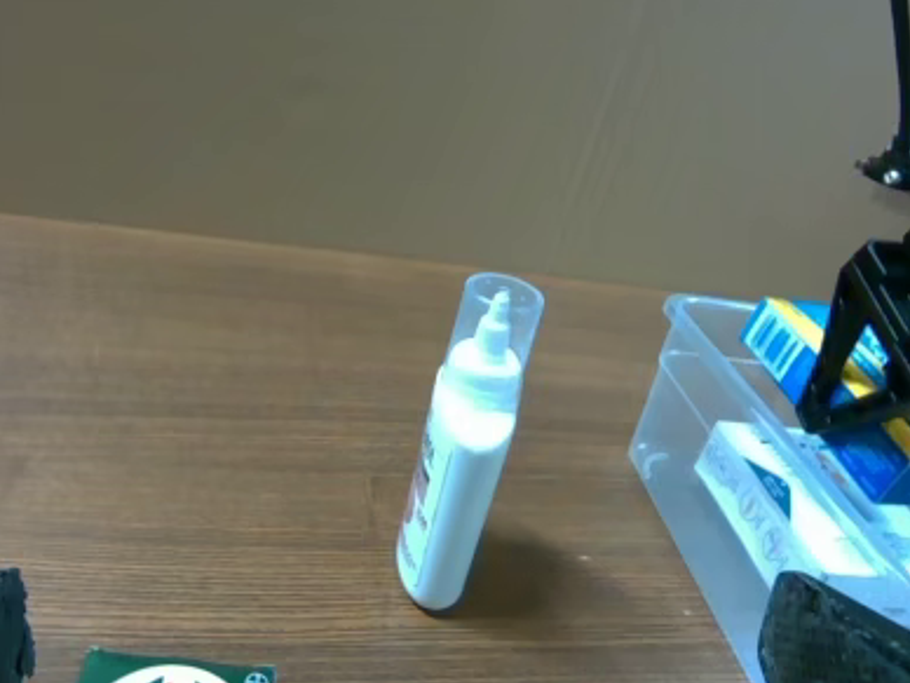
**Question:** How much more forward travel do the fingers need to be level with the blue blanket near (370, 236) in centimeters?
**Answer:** blue blanket not found

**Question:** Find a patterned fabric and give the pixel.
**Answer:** not in frame

**Question:** Find a white box. Give the pixel, then the depth in centimeters.
**Answer:** (798, 510), 29.7 cm

